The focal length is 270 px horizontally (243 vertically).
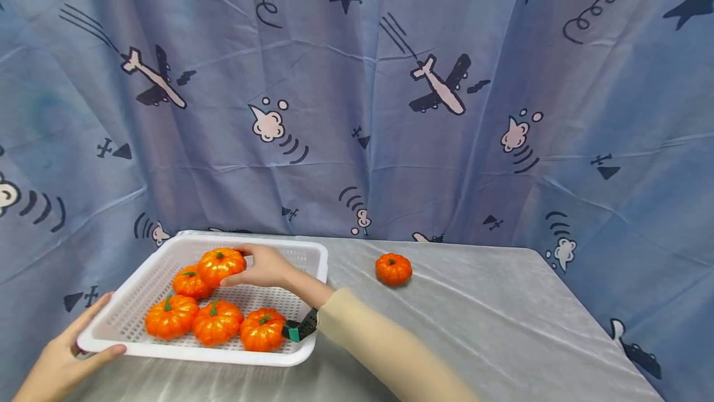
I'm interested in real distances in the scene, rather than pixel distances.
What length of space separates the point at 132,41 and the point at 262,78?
0.249m

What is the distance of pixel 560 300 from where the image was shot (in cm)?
60.6

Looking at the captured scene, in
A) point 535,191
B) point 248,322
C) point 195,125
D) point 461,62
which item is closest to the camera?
point 248,322

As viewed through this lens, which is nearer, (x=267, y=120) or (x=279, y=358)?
(x=279, y=358)

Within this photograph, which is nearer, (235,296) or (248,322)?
(248,322)

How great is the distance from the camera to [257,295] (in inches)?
22.79

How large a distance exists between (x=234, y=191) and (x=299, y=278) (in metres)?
0.376

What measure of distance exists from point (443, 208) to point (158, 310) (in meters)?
0.661

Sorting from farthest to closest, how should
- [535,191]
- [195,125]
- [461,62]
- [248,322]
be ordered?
[535,191] → [195,125] → [461,62] → [248,322]

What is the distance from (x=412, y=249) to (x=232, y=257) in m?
0.462

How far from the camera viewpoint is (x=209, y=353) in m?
0.382

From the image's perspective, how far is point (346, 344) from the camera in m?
0.366

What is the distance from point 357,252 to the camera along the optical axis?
70.7 cm

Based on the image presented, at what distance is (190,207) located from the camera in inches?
27.97

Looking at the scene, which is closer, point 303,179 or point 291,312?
point 291,312

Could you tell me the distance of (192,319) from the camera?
0.478 meters

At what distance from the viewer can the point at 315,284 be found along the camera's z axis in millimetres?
416

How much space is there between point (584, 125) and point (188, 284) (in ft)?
2.953

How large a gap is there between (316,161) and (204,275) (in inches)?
14.41

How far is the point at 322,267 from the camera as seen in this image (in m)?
0.527

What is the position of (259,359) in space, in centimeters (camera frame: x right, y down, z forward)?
(-12.3, 25.0, 38.3)

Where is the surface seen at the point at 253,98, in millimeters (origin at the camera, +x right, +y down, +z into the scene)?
(-200, -247, 579)

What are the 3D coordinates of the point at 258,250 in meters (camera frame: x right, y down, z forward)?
(-0.154, 0.096, 0.472)
